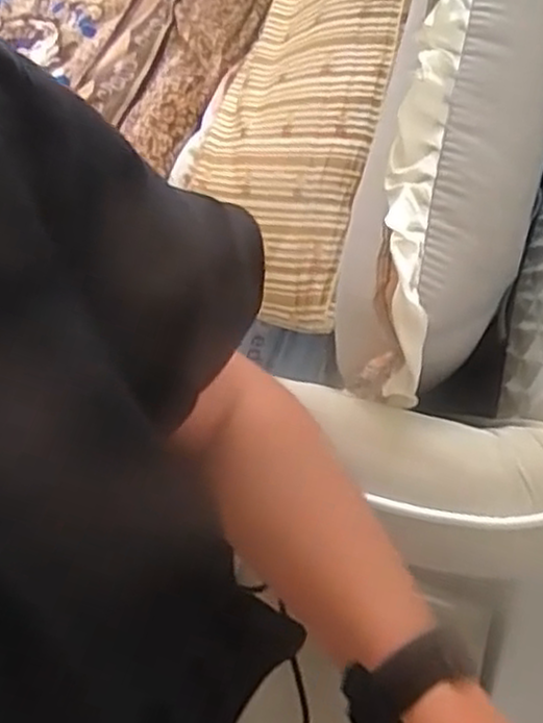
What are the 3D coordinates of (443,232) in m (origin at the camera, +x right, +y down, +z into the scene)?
(0.116, -0.087, 0.509)

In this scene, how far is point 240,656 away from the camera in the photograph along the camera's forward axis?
0.575 meters

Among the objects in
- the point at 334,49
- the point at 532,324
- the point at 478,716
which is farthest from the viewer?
the point at 334,49

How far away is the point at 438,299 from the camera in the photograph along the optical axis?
0.511 m

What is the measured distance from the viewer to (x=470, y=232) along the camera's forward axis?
509 millimetres

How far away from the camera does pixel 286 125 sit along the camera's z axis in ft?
3.020

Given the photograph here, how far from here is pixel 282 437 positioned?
0.388 meters

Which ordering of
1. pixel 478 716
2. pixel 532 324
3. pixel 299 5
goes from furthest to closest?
1. pixel 299 5
2. pixel 532 324
3. pixel 478 716

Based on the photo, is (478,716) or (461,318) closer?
(478,716)

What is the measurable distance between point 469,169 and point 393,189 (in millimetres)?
55

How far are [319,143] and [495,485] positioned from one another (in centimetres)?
53.7

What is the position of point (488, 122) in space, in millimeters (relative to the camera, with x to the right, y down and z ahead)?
(153, -168, 521)

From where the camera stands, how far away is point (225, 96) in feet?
3.419

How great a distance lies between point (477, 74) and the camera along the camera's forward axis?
20.59 inches

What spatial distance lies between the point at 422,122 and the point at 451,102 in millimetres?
34

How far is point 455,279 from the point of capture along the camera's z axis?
1.681 ft

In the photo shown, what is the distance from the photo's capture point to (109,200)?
271mm

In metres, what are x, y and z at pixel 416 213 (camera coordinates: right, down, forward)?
(0.097, -0.100, 0.505)

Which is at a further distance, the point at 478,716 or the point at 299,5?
the point at 299,5

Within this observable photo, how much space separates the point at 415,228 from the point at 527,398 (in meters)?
0.168

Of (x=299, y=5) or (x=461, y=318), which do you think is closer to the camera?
(x=461, y=318)

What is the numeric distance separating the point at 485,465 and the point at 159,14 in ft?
3.026

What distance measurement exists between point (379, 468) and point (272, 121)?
58.8 cm
